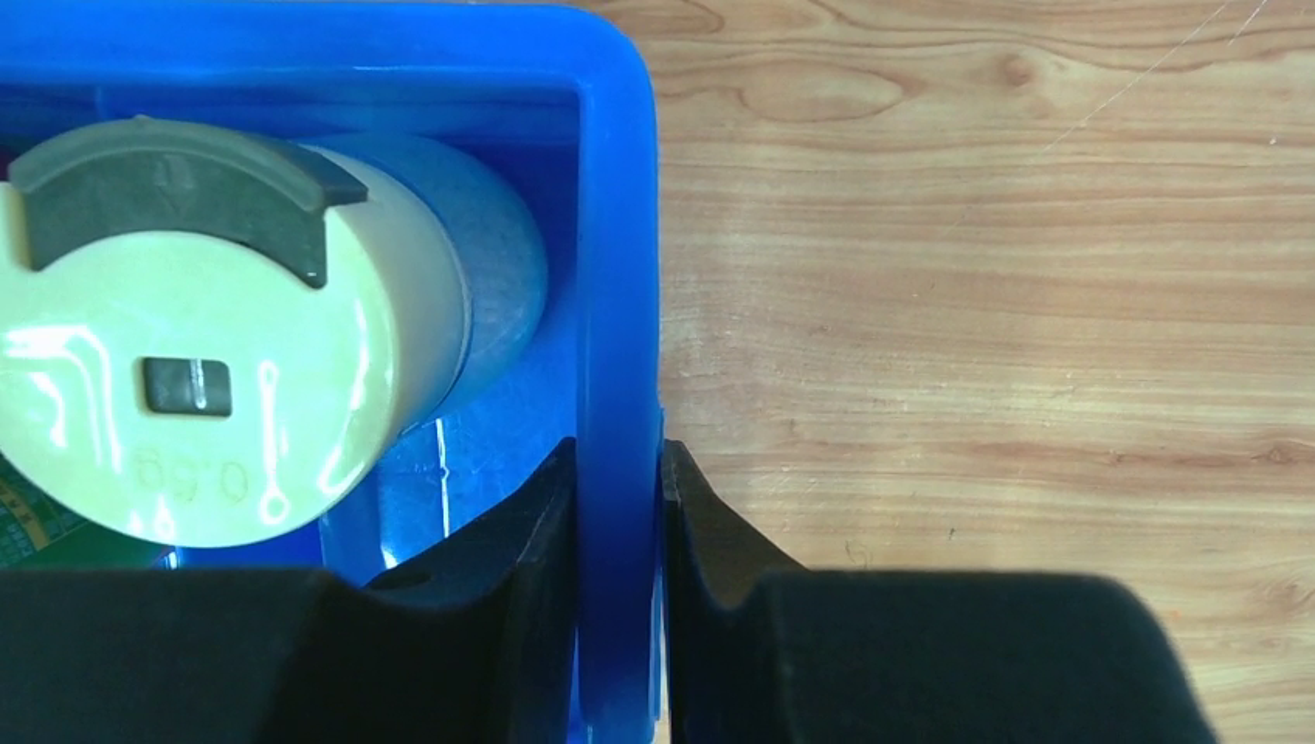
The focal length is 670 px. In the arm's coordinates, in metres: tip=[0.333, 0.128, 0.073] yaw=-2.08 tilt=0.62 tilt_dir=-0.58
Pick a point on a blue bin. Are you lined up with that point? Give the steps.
Blue bin: at (514, 81)
Spot straight below the gripper: (624, 456)
Gap right in the image ≈ -0.018 m
Gap up in the image ≈ 0.075 m
Image right, in the arm's axes = (cos(yaw), sin(yaw)) = (cos(-2.08), sin(-2.08)) = (-0.487, -0.873)
Image up, in the arm's axes = (-sin(yaw), cos(yaw)) = (0.873, -0.487)
Move = gap right × image right + gap up × image up = -0.018 × (-0.487, -0.873) + 0.075 × (0.873, -0.487) = (0.074, -0.021) m
New position = tip + move = (0.333, 0.128) + (0.074, -0.021) = (0.407, 0.107) m
Distance to move = √(0.074² + (-0.021)²) = 0.077 m
Lined up (within 0.02 m)? 0.077 ≥ 0.02, so no
